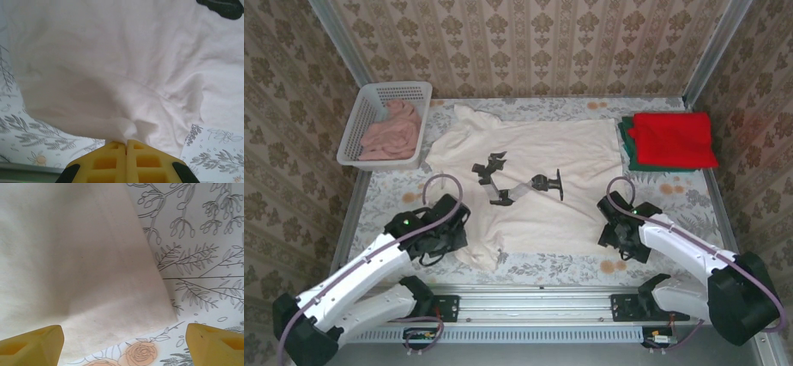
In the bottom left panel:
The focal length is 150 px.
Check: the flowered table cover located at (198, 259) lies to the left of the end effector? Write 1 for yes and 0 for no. 0
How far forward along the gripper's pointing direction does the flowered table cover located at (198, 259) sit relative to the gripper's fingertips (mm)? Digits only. 31
